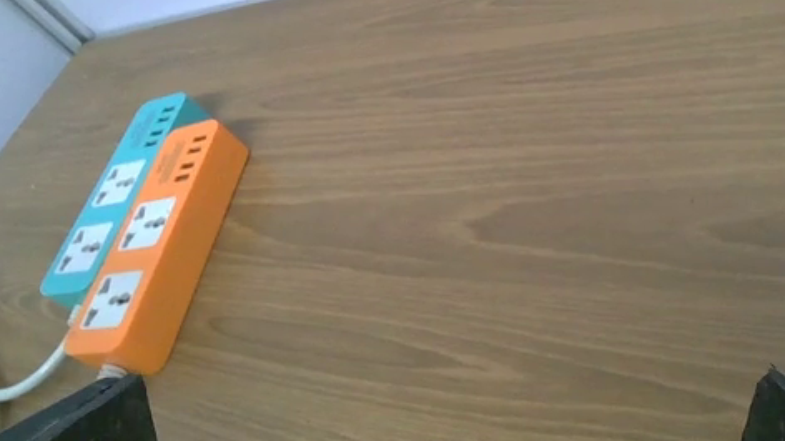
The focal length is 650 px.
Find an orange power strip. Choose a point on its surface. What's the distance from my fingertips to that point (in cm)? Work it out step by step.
Where the fingertips would meet: pixel (451, 416), depth ≈ 9.6 cm
Orange power strip: pixel (130, 322), depth ≈ 33.6 cm
Ahead = object depth - fingertip depth = 33.6 - 9.6 = 24.0 cm
Right of the fingertips ≈ -16.6 cm
Down from the fingertips ≈ 3.4 cm
Distance = √(ahead² + right² + down²) = √(24.0² + (-16.6)² + 3.4²) = 29.4 cm
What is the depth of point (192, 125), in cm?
42.5
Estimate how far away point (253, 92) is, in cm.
47.8
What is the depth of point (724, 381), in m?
0.228
